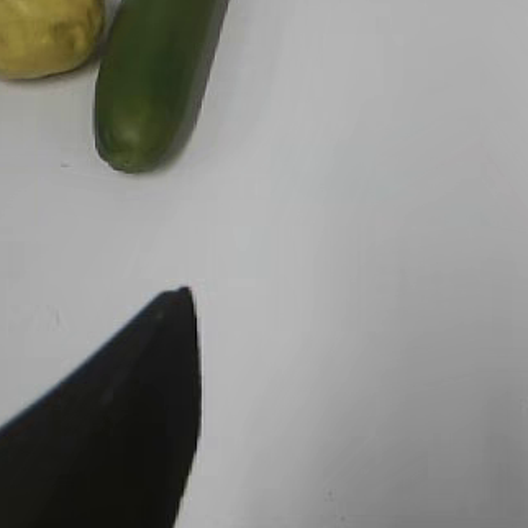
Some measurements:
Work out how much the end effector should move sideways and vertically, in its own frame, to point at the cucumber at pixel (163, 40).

The sideways and vertical offset from the gripper's axis to the cucumber at pixel (163, 40) is 0.097 meters left and 0.033 meters down.

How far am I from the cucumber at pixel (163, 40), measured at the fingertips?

Distance from the claw tips to the cucumber at pixel (163, 40) is estimated at 0.309 meters.

